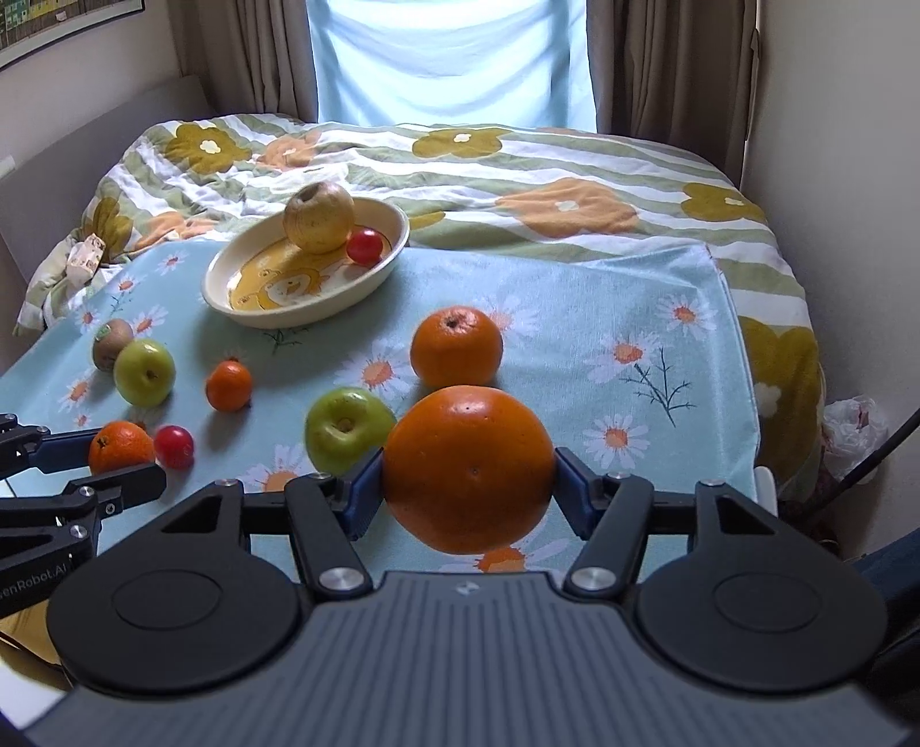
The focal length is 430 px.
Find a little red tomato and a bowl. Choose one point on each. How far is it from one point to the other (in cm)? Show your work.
Little red tomato: pixel (365, 245), depth ≈ 36.2 cm
Bowl: pixel (260, 281), depth ≈ 37.3 cm
Offset across the image ≈ 11.2 cm
Depth offset = 37.3 - 36.2 = 1.1 cm
Distance = √(offset across the image² + depth offset²) = √(11.2² + 1.1²) = 11.3 cm
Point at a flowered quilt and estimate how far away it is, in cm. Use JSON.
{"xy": [560, 195], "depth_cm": 83.7}
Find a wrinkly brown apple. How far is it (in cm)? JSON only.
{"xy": [321, 211], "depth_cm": 35.2}
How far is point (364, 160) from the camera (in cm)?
105.7
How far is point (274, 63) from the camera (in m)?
1.284
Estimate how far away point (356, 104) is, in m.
1.509
